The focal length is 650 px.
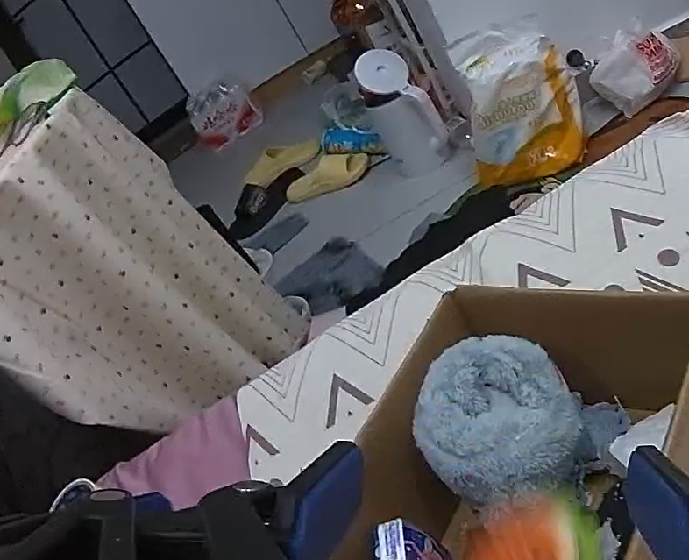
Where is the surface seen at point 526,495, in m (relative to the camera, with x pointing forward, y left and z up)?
(0.278, -0.080, -0.098)

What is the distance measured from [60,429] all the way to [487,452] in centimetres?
47.1

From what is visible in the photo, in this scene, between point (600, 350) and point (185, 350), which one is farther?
point (185, 350)

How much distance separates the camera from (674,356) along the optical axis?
288 millimetres

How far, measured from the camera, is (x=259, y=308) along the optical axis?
887mm

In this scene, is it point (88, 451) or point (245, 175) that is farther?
point (245, 175)

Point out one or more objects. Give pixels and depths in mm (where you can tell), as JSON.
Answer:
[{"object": "open cardboard box", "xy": [685, 387]}, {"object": "rolled blue fluffy towel", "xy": [497, 422], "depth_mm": 287}]

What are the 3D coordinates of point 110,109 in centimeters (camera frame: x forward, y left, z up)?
(293.1, 114.6, 79.6)

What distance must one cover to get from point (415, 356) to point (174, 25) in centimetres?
232.7

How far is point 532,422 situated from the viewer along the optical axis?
0.283m

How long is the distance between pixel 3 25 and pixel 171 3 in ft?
3.377

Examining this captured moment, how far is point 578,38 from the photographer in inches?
52.95

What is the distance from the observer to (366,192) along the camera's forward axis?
5.302ft

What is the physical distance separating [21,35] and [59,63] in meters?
2.389

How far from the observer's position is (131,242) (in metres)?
0.768

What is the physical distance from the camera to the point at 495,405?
0.966ft

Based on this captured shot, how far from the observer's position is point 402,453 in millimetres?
333
